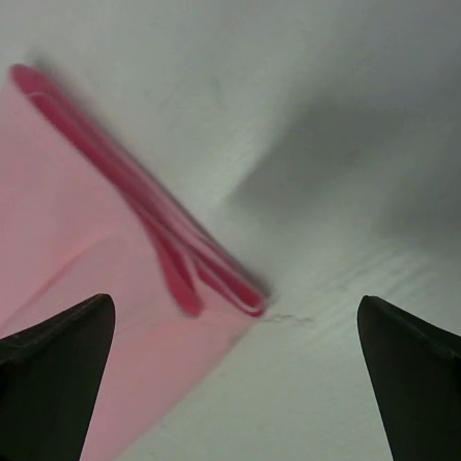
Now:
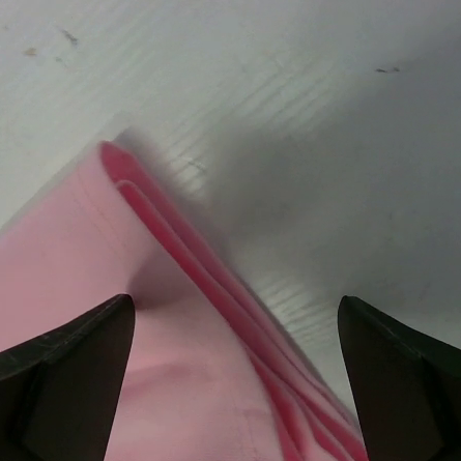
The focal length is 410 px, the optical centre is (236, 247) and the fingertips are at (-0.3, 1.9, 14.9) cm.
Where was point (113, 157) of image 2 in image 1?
[25, 76]
